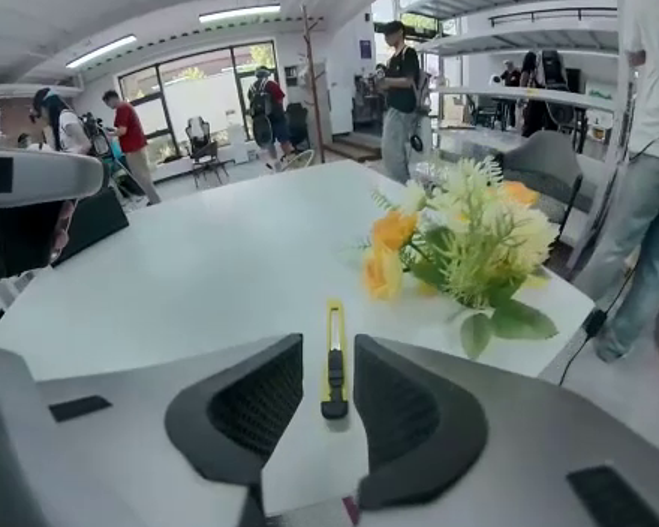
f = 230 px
> Kindly provide the distance between the table at (196, 271) and the utility knife at (334, 361). Use a full sentence.
As the crow flies, the table at (196, 271) to the utility knife at (334, 361) is 21.5 cm.
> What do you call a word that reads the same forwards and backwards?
A word that reads the same in both directions is called a palindrome.
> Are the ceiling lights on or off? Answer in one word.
On
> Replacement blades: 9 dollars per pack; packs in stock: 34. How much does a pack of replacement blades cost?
A pack of replacement blades costs 9 dollars.
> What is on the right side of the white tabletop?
A bunch of yellow and orange flowers
> Is it pixel (324, 433) or the utility knife at (334, 361) that's farther from the camera? Use a full sentence.
Of pixel (324, 433) and the utility knife at (334, 361), the one with the larger depth is the utility knife at (334, 361).
> Compute the depth of the table at (196, 271) in camera coordinates. Use a full sentence.
The z-distance from the camera to the table at (196, 271) is 26.8 cm.
> What is the direct line distance between pixel (238, 297) and pixel (324, 433)? Use a full sentence.
The Euclidean distance from pixel (238, 297) to pixel (324, 433) measures 15.1 cm.
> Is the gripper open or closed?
The gripper is open, with a gap between its two black fingertips.
